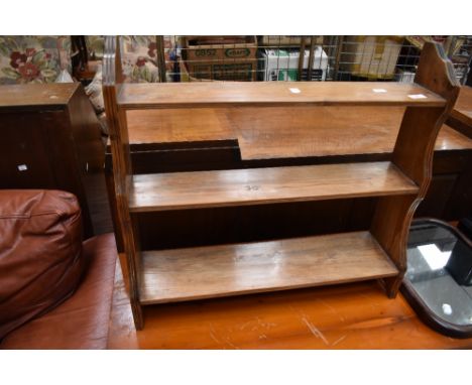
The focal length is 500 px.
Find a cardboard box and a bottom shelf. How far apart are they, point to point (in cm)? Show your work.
Cardboard box: at (221, 57), depth: about 222.1 cm
Bottom shelf: at (261, 267), depth: about 155.1 cm
Difference across the image: about 84.8 cm
Depth difference = 222.1 - 155.1 = 67.0 cm
Straight-line distance = sqrt(difference across the image^2 + depth difference^2) = sqrt(84.8^2 + 67.0^2) = 108.1 cm
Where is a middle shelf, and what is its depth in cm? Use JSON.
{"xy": [266, 185], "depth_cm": 140.0}
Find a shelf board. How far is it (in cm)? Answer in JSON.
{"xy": [272, 94], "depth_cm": 126.0}
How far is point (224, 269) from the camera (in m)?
1.532
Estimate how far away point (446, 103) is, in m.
1.265
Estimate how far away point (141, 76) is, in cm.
255.8
